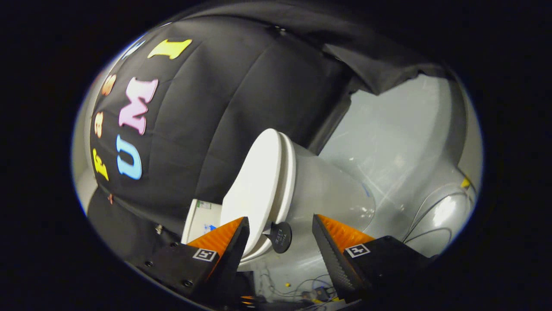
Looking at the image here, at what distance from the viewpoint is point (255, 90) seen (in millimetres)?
594

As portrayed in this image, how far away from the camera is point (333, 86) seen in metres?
0.67

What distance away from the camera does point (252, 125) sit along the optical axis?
677 millimetres

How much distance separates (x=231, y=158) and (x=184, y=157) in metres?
0.27

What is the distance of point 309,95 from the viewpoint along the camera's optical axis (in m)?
0.67

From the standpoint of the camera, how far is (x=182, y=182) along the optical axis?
0.71m

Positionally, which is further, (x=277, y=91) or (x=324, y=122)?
(x=324, y=122)

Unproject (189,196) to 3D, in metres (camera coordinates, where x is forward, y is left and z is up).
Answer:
(0.768, 0.588, -0.263)

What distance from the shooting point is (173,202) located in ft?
2.48

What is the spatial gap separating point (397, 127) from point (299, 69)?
1.867ft

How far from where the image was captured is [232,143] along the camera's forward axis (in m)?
0.70

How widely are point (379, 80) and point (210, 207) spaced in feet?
3.54

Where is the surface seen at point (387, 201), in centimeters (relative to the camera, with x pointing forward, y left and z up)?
(35.9, -36.8, -15.5)

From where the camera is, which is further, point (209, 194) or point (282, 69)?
point (209, 194)

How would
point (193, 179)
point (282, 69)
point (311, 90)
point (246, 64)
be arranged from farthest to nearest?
1. point (193, 179)
2. point (311, 90)
3. point (282, 69)
4. point (246, 64)

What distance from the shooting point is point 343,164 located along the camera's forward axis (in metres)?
0.63

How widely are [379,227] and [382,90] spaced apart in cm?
75.2

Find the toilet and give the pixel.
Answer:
[327, 195]
